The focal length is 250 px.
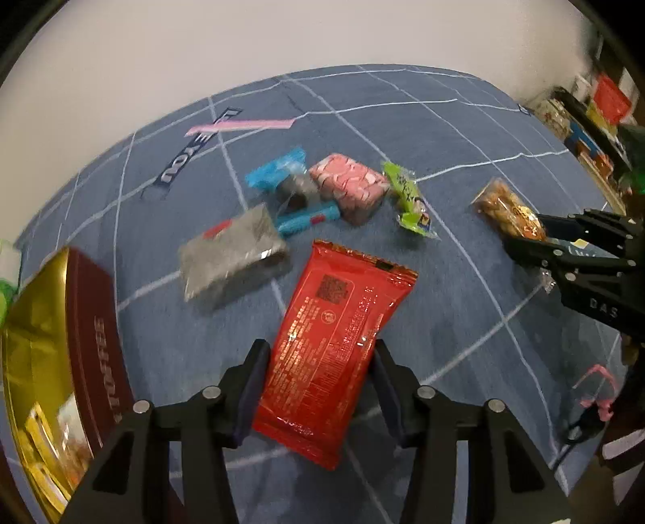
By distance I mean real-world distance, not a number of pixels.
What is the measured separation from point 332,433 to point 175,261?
14.9cm

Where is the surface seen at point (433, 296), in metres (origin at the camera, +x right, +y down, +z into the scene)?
(0.070, 0.012, 0.139)

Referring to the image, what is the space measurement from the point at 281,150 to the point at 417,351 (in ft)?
0.628

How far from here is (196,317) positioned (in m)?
0.139

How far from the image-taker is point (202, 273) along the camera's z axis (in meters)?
0.121

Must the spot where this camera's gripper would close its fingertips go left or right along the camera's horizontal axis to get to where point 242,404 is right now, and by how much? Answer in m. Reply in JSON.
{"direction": "left", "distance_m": 0.024}

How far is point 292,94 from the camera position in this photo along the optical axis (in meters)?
0.250

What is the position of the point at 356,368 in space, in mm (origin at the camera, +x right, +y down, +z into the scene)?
(17, 40, 104)

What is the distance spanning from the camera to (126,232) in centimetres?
17.1

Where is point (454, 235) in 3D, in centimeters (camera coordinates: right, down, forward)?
(9.8, -3.1, 15.7)

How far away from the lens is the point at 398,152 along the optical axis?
0.196 meters

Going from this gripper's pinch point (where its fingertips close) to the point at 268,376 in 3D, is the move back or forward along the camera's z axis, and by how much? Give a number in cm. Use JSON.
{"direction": "back", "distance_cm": 2.4}

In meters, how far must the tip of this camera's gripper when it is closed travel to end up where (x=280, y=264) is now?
0.053

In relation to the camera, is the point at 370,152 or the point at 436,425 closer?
the point at 436,425

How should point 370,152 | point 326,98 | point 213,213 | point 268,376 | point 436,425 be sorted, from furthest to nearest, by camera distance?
point 326,98, point 370,152, point 213,213, point 268,376, point 436,425

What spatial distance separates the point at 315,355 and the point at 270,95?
0.314 metres

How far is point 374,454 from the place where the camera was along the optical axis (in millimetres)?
104

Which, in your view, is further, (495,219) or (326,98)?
(326,98)

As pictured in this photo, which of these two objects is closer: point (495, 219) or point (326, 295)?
point (326, 295)

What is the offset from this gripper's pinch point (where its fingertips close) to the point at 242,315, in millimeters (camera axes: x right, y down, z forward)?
(-44, -13, 8)

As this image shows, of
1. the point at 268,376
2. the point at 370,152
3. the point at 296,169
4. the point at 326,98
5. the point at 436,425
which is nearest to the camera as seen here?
the point at 436,425

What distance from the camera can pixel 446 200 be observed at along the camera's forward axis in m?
0.171

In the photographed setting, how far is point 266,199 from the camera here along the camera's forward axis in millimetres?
174

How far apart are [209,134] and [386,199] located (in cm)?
20.5

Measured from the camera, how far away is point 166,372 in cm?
12.4

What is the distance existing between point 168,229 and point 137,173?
122 mm

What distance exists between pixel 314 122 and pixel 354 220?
0.450 ft
